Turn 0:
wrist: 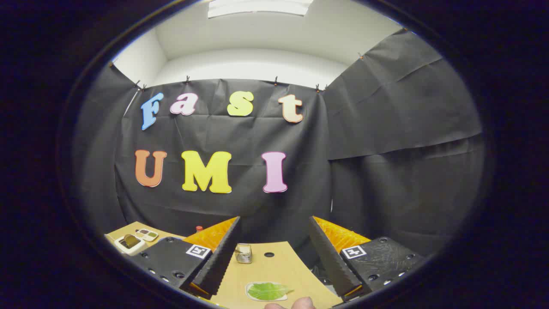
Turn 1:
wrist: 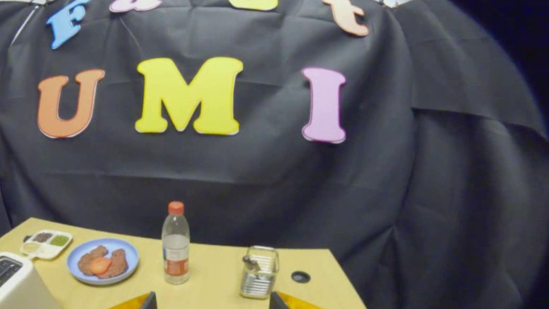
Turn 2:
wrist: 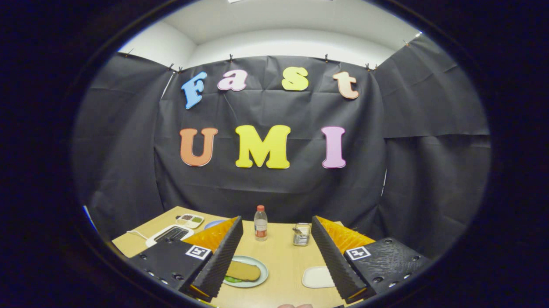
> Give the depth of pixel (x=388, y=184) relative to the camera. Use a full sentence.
From the lens, pixel (x=388, y=184) is about 74.0 centimetres away.
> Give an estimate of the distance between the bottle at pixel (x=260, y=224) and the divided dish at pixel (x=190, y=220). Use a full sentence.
The 3D distance between the bottle at pixel (x=260, y=224) and the divided dish at pixel (x=190, y=220) comes to 46.8 centimetres.
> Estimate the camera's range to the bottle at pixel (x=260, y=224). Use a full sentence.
The depth of the bottle at pixel (x=260, y=224) is 56.1 centimetres.
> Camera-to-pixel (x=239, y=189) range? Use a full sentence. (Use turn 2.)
The distance between the lens and pixel (x=239, y=189) is 92.3 centimetres.
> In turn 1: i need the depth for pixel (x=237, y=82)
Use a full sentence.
Pixel (x=237, y=82) lies at roughly 74.8 centimetres from the camera.
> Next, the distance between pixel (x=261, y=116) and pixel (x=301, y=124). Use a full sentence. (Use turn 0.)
The direct distance between pixel (x=261, y=116) and pixel (x=301, y=124) works out to 30.6 centimetres.
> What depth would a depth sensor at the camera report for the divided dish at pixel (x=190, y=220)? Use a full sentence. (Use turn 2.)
The photo places the divided dish at pixel (x=190, y=220) at a depth of 64.4 centimetres.
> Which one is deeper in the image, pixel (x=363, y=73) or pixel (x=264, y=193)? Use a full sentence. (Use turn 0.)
Between pixel (x=264, y=193) and pixel (x=363, y=73), the more distant from the lens is pixel (x=264, y=193).
